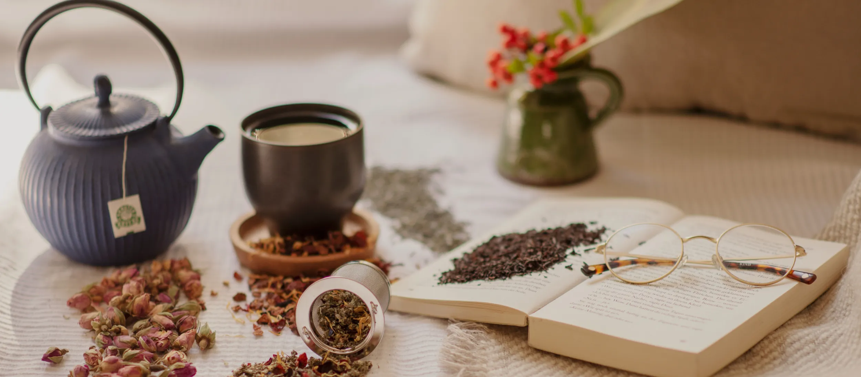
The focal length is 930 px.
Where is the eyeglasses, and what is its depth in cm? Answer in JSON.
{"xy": [728, 255], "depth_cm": 55.2}
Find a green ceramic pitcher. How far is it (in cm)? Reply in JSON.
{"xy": [553, 129], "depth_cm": 72.0}
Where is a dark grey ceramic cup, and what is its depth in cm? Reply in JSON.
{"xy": [304, 170], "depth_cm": 57.9}
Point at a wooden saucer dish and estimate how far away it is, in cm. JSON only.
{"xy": [299, 263], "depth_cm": 59.2}
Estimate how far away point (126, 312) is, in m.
0.553
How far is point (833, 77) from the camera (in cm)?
74.3
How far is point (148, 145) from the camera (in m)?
0.588
